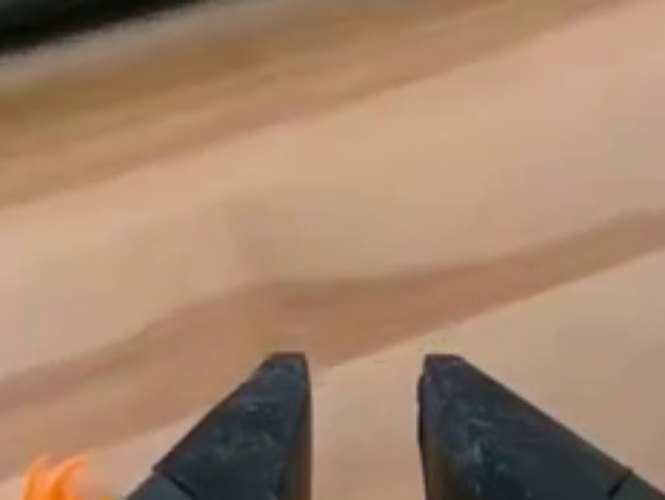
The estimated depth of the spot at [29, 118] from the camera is 21.3 cm.
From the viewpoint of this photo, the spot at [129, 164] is 21.1 cm away.
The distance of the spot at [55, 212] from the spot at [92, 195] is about 0.9 cm.
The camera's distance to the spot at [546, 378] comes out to 20.2 cm.
